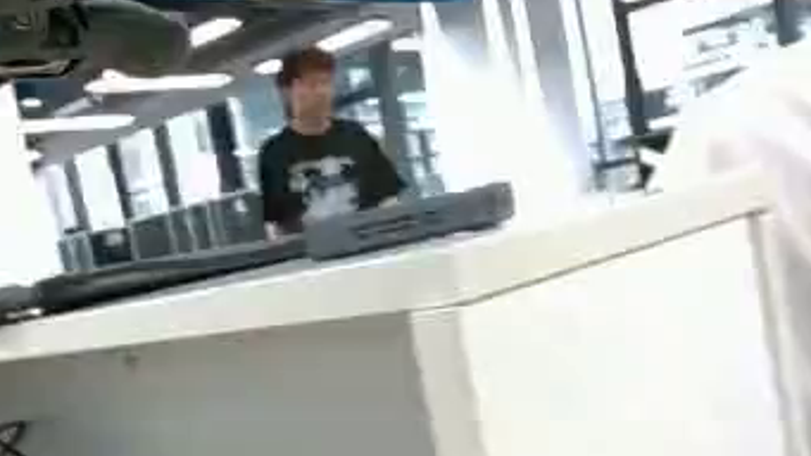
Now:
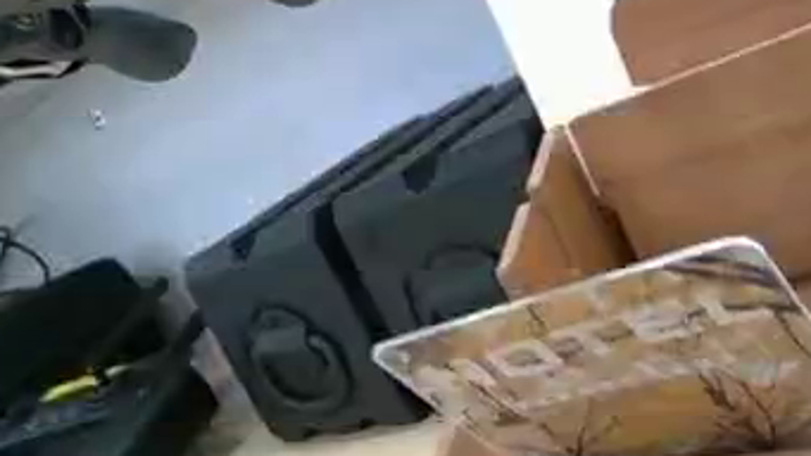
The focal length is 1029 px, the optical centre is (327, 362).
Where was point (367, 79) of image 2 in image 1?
[396, 440]
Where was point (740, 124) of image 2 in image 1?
out of view
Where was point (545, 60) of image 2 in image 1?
out of view
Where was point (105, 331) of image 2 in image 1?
out of view
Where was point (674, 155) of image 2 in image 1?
out of view
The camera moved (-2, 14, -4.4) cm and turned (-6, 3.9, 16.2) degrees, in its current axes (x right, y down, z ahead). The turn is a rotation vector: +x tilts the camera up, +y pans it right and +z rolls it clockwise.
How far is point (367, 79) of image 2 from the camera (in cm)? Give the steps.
Match in image 1: (396, 440)
Lens distortion: small
Corrected for the turn = (396, 440) rotated by (6, -3.9, -16.2) degrees = (330, 321)
Shift in y = 321 - 79 = 242 px
Pixels from centre = 321 - 362 = -41 px
Depth = (focal length * move down - pixels from centre * move ahead) / shift = (1029 * 14 - (-41) * (-4.4)) / 242 = (14406 - 180.4) / 242 = 14225.6 / 242 = 58.8 cm
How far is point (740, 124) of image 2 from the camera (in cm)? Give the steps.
Match in image 1: out of view, so can't triangulate
Depth by eye ≈ 20.3 cm
